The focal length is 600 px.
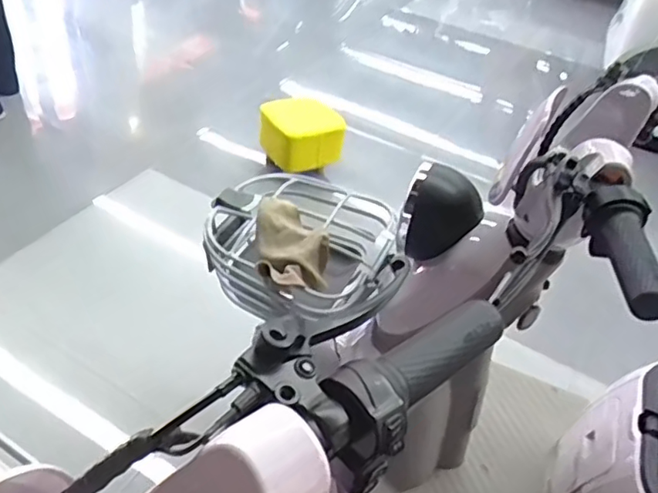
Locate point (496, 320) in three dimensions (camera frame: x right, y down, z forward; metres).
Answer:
(0.112, 0.050, 0.409)

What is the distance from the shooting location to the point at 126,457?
0.307 metres

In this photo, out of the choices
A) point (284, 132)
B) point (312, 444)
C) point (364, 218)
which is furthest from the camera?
point (284, 132)

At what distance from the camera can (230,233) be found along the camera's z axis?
111.5 centimetres

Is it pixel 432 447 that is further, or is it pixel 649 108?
pixel 432 447

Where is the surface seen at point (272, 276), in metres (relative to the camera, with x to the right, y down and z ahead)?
(-0.091, 0.049, 0.958)

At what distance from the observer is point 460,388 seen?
1074 millimetres

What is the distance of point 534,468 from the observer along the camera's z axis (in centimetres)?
130.2

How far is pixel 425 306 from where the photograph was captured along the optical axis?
93.7 cm

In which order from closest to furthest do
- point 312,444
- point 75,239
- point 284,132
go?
point 312,444 → point 75,239 → point 284,132

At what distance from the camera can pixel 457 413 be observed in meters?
1.117

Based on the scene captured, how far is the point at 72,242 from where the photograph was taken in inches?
76.28

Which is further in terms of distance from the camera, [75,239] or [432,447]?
[75,239]

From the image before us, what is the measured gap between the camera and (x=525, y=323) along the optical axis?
106.9 centimetres

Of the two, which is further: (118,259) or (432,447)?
(118,259)

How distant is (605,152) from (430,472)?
0.749 meters

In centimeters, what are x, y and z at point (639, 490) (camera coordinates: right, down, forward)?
(46.8, 36.9, 93.3)

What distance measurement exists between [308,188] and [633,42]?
181.5 centimetres

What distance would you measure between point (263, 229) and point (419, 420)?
0.453 meters

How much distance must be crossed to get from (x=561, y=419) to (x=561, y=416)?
0.011m

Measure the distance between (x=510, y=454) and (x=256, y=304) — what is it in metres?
0.679

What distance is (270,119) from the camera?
227.9cm

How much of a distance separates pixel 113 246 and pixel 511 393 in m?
1.302
